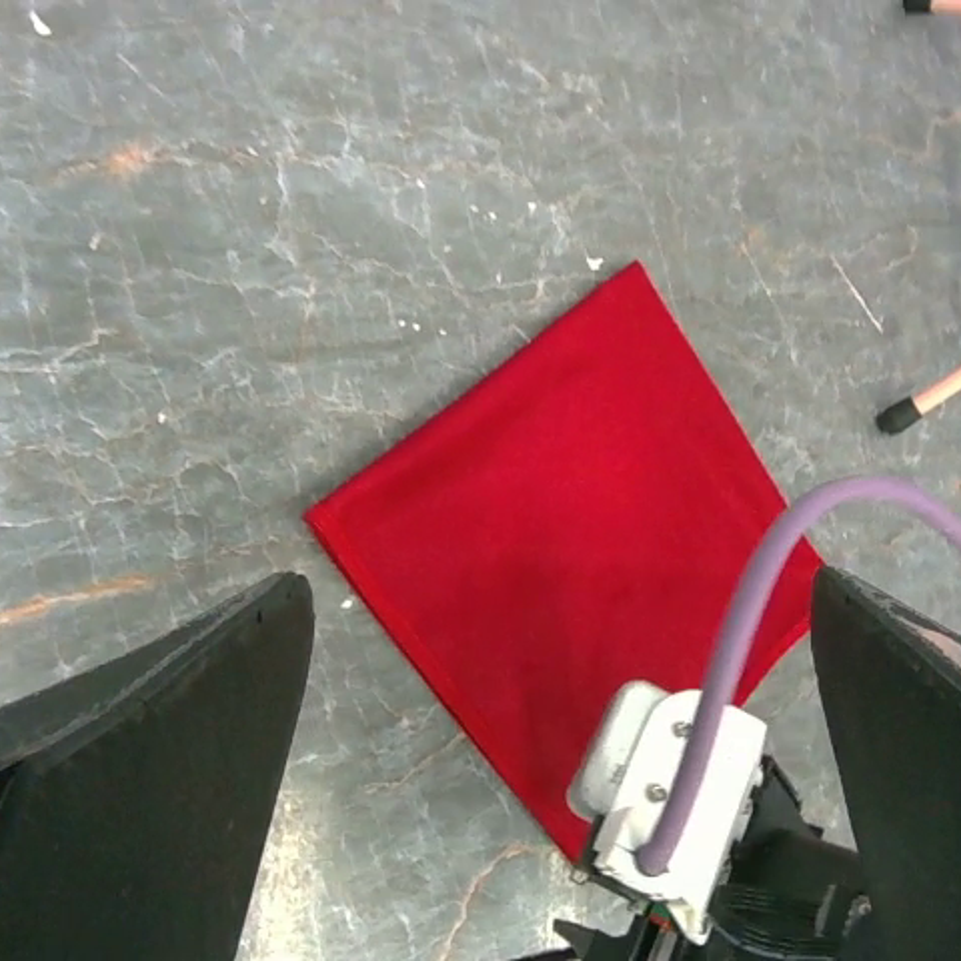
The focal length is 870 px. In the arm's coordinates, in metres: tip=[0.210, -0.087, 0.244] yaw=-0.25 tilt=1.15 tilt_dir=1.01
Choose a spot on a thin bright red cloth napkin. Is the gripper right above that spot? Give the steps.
Thin bright red cloth napkin: at (545, 531)
Spot straight below the gripper: (227, 616)
Error right in the image ≈ 0.149 m
Error up in the image ≈ 0.042 m
Image right, in the arm's axes = (cos(yaw), sin(yaw)) = (cos(-0.25), sin(-0.25)) = (0.969, -0.247)
Image up, in the arm's axes = (-sin(yaw), cos(yaw)) = (0.247, 0.969)
Move = error right × image right + error up × image up = 0.149 × (0.969, -0.247) + 0.042 × (0.247, 0.969) = (0.155, 0.004) m
Target = tip + move = (0.210, -0.087) + (0.155, 0.004) = (0.365, -0.083) m
Distance to move = √(0.155² + 0.004²) = 0.155 m
Lined up (within 0.02 m)? 0.155 ≥ 0.02, so no
